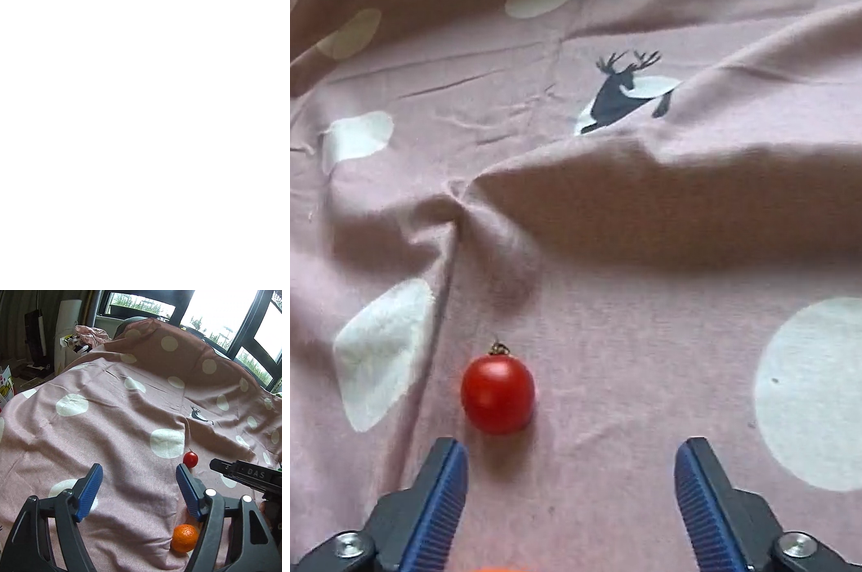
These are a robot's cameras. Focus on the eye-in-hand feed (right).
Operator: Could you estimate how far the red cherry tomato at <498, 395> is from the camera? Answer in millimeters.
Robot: 178 millimeters
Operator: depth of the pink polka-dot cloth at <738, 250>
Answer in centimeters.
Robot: 18.8 centimeters
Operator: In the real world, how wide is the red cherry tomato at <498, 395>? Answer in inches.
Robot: 1.1 inches
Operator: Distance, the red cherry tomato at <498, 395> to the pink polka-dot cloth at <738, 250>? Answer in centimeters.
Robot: 10.6 centimeters
